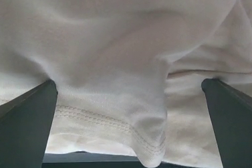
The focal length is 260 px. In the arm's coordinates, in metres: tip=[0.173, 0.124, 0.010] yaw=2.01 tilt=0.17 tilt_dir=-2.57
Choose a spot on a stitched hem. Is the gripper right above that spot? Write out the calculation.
Stitched hem: pixel (146, 141)
Where the gripper would land: (130, 84)
Offset right in the picture ~ 0.009 m
Offset up in the picture ~ -0.034 m
Picture right, in the arm's axes = (cos(yaw), sin(yaw)) = (cos(2.01), sin(2.01)) = (-0.425, 0.905)
Picture up, in the arm's axes = (-sin(yaw), cos(yaw)) = (-0.905, -0.425)
Move = offset right * picture right + offset up * picture up = 0.009 * (-0.425, 0.905) + (-0.034) * (-0.905, -0.425) = (0.027, 0.023) m
New position = tip + move = (0.173, 0.124) + (0.027, 0.023) = (0.200, 0.147) m
Length of the move = sqrt(0.027**2 + 0.023**2) = 0.035 m
Lined up (within 0.02 m)? 0.035 >= 0.02, so no
